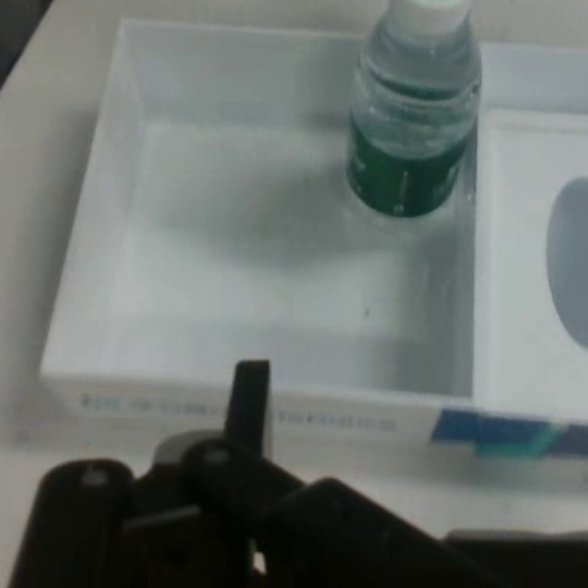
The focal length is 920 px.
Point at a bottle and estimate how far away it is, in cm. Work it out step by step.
Position in the image: (417, 78)
Endpoints: (356, 73), (477, 90)
Size in pixels = √((477 - 356)² + (90 - 73)²) = 122 px
Actual size ≈ 5.7 cm
Depth = focal length · actual size / size in pixels = 920 · 5.7 / 122 = 43.0 cm
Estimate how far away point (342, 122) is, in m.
0.545
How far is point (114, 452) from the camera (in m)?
0.466
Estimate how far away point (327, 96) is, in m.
0.535
